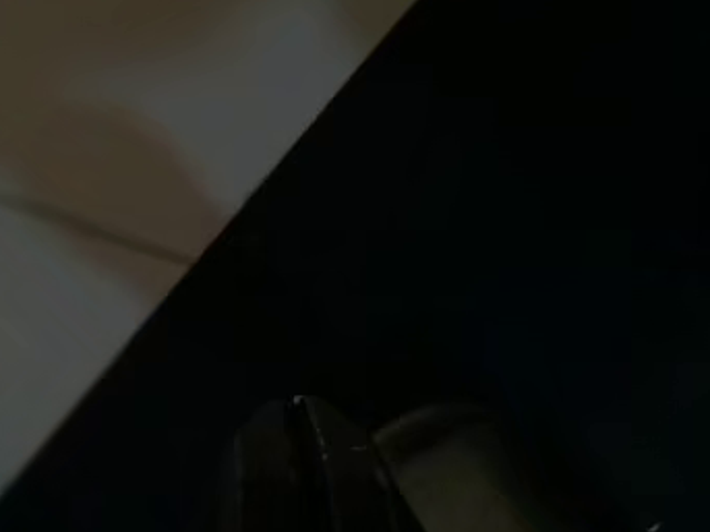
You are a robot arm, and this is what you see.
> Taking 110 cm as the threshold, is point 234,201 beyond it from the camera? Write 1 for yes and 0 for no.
0
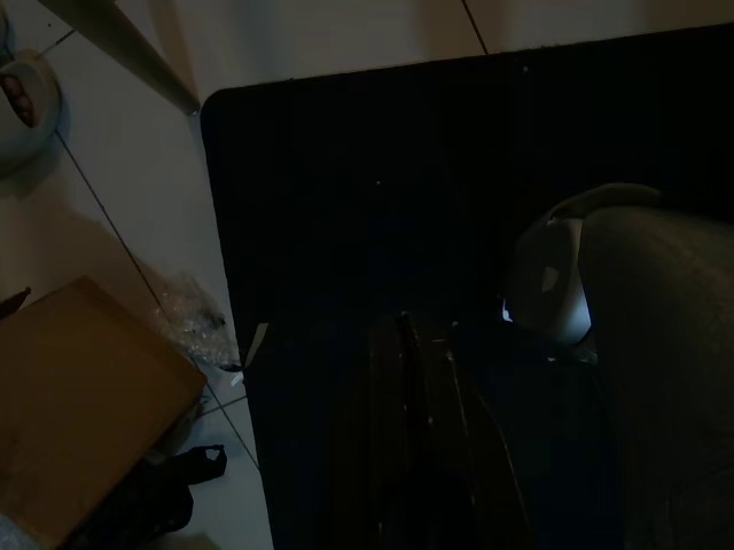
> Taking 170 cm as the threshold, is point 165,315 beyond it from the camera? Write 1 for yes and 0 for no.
0
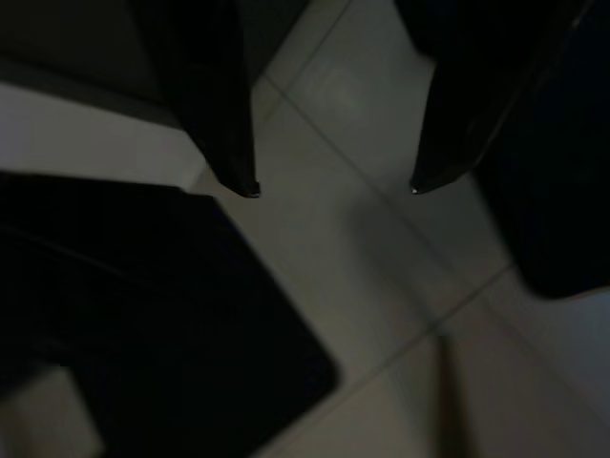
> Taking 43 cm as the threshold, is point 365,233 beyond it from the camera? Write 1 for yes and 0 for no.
1
